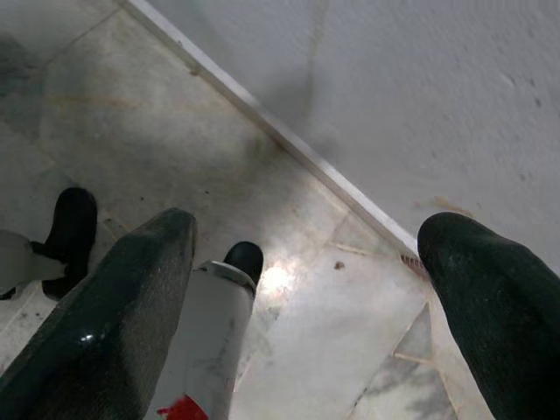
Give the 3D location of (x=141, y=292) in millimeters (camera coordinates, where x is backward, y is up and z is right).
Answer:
(-63, -15, -25)

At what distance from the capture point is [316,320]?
2.096 ft

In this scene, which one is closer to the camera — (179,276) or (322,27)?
(179,276)

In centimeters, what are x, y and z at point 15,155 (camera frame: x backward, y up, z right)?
(-62.9, 9.2, -47.5)

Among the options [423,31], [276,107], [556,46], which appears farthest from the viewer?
[276,107]

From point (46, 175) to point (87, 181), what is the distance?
0.07 metres

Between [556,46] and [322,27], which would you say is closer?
[556,46]

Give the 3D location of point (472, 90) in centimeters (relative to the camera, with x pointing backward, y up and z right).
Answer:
(-19.0, 6.3, 10.4)

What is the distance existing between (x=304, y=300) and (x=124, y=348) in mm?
602

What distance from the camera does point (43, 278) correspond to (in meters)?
0.53

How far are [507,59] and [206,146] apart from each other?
52.9 cm

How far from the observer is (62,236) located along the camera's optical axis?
592mm

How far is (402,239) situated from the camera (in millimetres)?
560

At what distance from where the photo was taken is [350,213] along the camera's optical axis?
0.64m

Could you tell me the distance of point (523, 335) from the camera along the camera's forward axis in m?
0.06

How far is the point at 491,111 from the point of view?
0.19 metres

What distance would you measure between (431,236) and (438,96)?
6.08 inches

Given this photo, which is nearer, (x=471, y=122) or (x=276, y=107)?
(x=471, y=122)

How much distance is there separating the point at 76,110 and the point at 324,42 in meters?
0.55

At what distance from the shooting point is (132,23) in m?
0.63

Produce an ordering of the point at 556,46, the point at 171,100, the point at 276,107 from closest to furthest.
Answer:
the point at 556,46 → the point at 276,107 → the point at 171,100

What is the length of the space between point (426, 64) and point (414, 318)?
550 mm

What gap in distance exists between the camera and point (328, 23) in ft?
0.77
